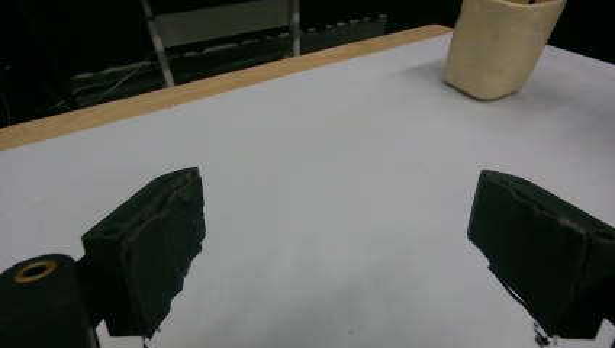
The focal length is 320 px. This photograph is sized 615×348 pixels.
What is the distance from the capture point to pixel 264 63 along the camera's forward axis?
2.011 metres

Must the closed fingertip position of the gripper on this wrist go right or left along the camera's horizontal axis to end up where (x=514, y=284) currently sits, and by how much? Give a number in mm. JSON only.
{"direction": "right", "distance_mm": 43}

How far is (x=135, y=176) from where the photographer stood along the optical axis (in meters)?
0.288

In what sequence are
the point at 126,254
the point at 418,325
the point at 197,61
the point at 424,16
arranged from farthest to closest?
the point at 197,61 → the point at 424,16 → the point at 418,325 → the point at 126,254

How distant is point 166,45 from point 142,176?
152.9 centimetres

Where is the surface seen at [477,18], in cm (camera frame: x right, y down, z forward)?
(19.2, -17.6, 35.2)

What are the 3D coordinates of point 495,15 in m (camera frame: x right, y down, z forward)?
(0.202, -0.171, 0.335)

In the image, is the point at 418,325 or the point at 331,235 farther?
the point at 331,235

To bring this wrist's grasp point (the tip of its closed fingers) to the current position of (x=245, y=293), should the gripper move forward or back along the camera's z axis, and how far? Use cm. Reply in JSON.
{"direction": "forward", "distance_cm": 9.0}

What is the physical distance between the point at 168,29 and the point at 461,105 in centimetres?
155.0

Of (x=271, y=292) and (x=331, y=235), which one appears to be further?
(x=331, y=235)

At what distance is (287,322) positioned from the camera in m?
0.191

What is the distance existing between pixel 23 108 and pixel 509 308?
160.6cm

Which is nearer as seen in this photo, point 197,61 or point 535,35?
point 535,35

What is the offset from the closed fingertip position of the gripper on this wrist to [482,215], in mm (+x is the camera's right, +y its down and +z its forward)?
(40, 4, -24)

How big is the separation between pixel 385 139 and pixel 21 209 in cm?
33.2

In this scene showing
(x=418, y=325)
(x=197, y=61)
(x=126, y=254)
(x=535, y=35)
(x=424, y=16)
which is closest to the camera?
(x=126, y=254)

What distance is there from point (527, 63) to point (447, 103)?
0.319 feet

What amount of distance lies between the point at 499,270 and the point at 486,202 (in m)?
0.018

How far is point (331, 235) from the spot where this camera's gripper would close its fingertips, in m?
0.132

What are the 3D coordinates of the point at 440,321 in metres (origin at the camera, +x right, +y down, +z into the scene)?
(0.081, 0.090, 0.192)

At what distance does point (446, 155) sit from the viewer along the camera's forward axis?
311 mm

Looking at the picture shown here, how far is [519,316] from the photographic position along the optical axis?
0.193 meters

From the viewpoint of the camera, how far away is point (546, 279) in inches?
2.73

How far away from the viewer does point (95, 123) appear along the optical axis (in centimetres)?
38.5

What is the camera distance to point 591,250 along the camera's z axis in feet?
0.198

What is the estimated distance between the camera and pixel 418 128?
1.139ft
